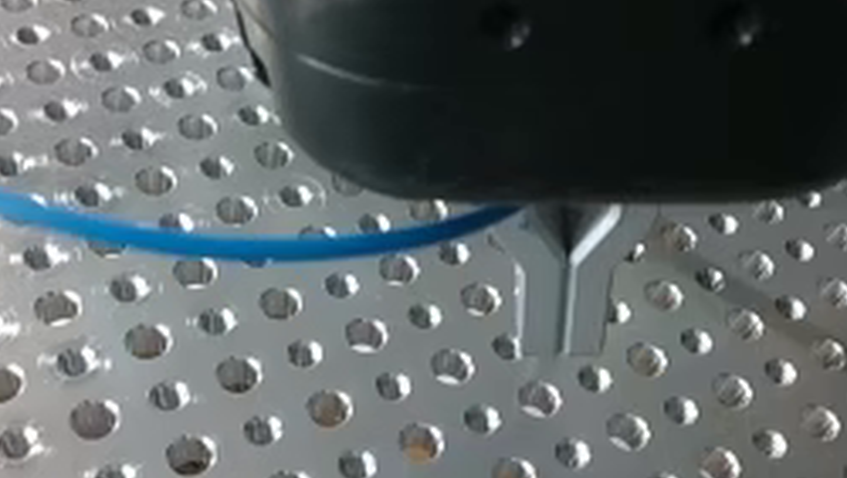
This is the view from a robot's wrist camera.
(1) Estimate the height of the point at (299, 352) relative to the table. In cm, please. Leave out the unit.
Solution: 0.0
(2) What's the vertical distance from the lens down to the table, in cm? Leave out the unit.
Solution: 18.6
